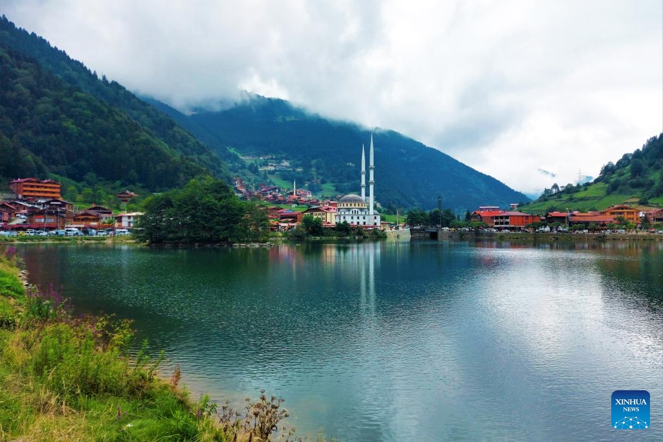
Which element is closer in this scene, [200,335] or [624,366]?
[624,366]

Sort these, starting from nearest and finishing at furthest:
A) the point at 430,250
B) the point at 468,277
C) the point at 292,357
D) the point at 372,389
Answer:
the point at 372,389
the point at 292,357
the point at 468,277
the point at 430,250

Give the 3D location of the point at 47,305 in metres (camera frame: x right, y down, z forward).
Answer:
(-9.71, 2.90, 15.68)

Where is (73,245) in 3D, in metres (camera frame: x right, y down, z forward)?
(-42.08, 4.01, 74.75)

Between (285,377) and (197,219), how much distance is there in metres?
68.4

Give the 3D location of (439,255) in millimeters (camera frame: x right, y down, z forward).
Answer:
(14825, 4779, 62656)

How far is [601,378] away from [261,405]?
11.3 m

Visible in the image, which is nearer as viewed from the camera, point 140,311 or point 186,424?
point 186,424

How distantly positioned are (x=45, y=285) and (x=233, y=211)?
5072 cm

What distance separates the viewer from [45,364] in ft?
32.9

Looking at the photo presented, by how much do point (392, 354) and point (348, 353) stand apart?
159 centimetres

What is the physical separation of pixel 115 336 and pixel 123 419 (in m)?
4.42

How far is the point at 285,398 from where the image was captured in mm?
12531

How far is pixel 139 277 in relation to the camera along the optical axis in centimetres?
3609

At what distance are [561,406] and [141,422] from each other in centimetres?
1055

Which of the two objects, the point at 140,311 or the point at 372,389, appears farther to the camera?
the point at 140,311

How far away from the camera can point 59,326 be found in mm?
13023

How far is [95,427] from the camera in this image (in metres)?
7.66

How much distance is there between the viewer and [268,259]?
5481 centimetres

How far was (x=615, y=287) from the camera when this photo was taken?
107ft

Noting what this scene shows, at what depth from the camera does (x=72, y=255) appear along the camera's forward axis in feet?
179

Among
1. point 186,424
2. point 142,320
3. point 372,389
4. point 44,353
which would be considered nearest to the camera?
point 186,424

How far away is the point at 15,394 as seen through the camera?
8.14 metres
